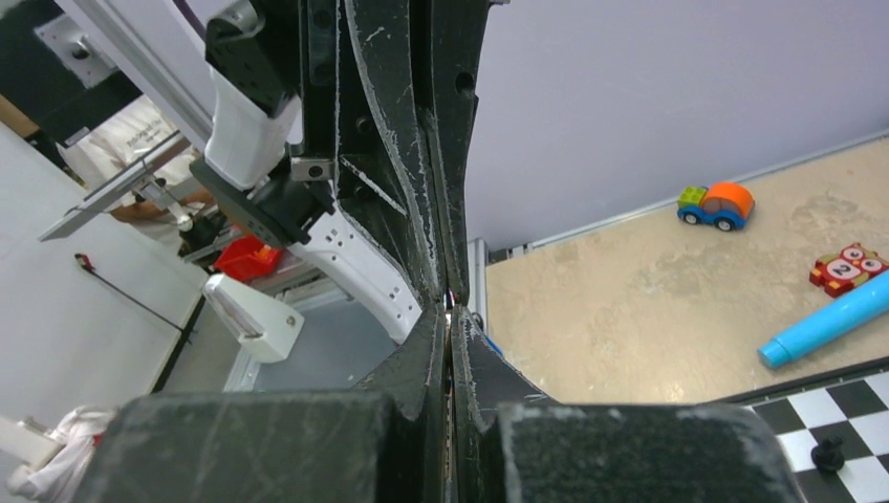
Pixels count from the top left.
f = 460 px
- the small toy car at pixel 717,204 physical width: 61 mm
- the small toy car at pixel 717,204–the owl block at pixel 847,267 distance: 174 mm
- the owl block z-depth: 536 mm
